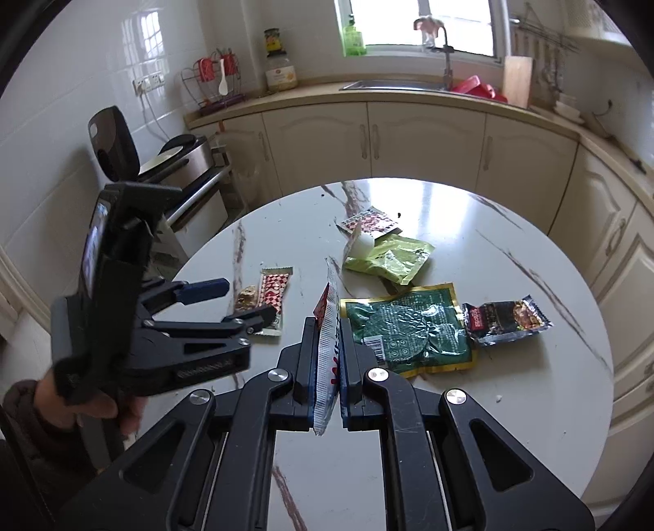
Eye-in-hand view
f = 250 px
* **far object the red wrapper near <327, 347> vs point <276, 417>:** red wrapper near <327, 347>
* **depth to point <493, 171> (cm):** 75.4
* **point <468, 101> depth estimate (cm):** 61.7
* **point <354, 128> camera range (cm):** 83.2
* **nearer to lens (point <173, 235> / point <347, 303>):** point <347, 303>
* **estimated 3D distance, point <468, 101> to the red wrapper near <327, 347> (cm):** 91.6
* **point <481, 142> range from camera (cm):** 69.8
* **direct distance point <493, 171>–point <276, 417> (cm):** 103.1
